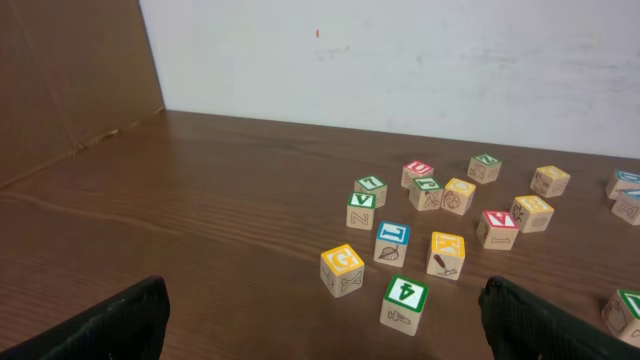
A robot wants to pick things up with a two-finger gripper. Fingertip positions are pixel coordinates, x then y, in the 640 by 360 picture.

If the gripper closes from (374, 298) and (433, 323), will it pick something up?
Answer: Yes

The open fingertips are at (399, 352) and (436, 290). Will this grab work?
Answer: Yes

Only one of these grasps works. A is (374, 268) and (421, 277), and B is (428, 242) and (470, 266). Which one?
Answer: B

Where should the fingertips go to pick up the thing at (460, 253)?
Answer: [[416, 255], [470, 267]]

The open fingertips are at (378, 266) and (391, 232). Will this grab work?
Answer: Yes

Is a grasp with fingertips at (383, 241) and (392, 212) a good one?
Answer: No

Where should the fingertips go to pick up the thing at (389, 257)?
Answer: [[366, 244], [416, 256]]

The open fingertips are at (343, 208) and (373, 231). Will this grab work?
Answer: Yes

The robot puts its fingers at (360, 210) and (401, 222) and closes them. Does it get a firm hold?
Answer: No

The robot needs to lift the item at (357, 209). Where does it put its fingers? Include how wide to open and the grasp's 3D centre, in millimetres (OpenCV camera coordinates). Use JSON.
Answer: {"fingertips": [[339, 213], [382, 220]], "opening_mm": 51, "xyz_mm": [45, 43, 382]}

